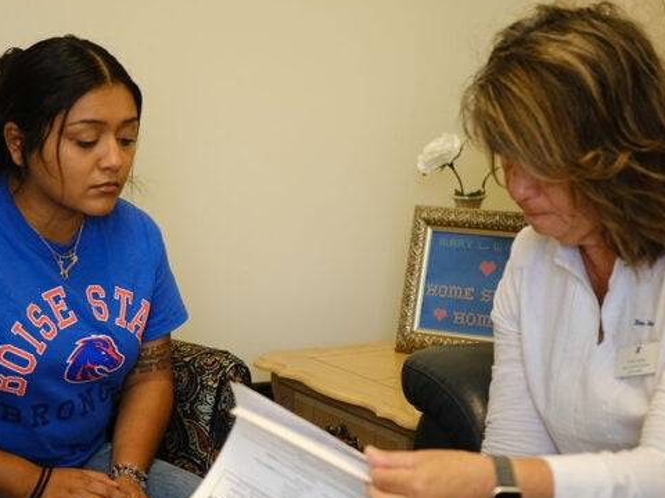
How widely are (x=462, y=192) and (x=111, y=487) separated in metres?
1.44

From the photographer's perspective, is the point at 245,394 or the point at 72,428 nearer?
the point at 245,394

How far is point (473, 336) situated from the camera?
2.56 meters

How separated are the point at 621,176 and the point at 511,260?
31cm

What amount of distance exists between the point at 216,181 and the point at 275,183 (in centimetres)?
18

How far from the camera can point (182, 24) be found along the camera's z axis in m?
2.40

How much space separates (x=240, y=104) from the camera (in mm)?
2537

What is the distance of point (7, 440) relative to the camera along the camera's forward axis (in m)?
1.53

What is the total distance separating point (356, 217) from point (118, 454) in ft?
4.38

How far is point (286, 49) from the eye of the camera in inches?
102

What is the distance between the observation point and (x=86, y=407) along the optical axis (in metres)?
1.59

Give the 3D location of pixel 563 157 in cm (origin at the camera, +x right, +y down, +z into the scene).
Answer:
(27, -11, 120)

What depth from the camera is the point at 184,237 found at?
98.5 inches

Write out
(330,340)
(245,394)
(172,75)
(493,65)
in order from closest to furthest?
(245,394)
(493,65)
(172,75)
(330,340)

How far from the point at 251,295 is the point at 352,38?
73 centimetres

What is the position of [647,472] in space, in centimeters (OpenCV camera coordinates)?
(33, 23, 106)

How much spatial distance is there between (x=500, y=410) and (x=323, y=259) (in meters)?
1.34

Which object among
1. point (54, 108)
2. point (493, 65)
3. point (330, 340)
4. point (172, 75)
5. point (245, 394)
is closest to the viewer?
point (245, 394)

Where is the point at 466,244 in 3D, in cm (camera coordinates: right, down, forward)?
(34, -1, 260)

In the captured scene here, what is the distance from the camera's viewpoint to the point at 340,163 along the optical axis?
2.75 m

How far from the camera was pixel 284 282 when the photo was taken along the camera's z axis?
2709mm

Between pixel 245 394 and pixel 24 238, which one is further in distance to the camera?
pixel 24 238

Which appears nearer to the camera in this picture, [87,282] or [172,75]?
[87,282]
